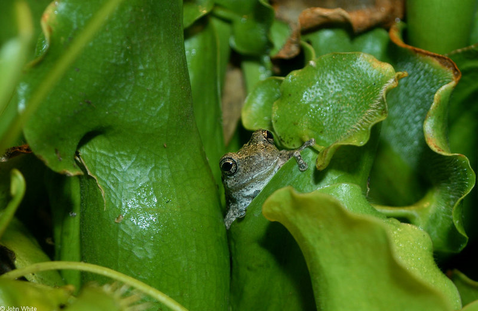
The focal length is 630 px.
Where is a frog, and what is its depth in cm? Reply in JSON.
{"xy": [254, 171], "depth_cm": 15.4}
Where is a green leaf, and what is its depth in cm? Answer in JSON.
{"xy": [422, 151], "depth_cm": 14.2}
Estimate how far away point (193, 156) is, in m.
0.130
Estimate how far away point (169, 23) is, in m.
0.122
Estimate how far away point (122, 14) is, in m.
0.114
